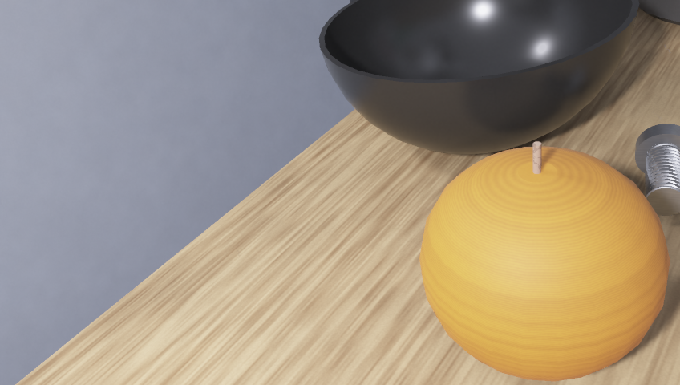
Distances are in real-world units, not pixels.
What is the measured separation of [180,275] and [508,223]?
0.176m

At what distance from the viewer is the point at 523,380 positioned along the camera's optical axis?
0.215 metres

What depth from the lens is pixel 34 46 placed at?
567mm

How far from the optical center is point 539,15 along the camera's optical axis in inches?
14.91

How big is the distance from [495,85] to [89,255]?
0.537m

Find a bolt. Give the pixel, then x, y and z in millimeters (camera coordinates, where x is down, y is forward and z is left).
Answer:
(661,167), at (-11, 266, -139)

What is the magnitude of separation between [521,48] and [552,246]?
0.245m

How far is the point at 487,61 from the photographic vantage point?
39.5cm

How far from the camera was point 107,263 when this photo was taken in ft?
2.242

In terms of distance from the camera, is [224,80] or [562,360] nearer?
[562,360]

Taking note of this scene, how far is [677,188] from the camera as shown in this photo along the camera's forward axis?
25.2 centimetres

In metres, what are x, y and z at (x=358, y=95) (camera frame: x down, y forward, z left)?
(-0.048, 0.301, -0.009)

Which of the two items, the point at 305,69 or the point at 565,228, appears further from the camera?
the point at 305,69

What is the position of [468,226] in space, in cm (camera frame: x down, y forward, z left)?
(1.0, 18.6, -3.9)

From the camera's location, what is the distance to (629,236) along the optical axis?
0.175m

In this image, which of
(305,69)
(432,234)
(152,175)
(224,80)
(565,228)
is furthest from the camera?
(305,69)

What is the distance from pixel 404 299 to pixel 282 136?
0.628m

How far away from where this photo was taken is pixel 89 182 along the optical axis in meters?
0.643
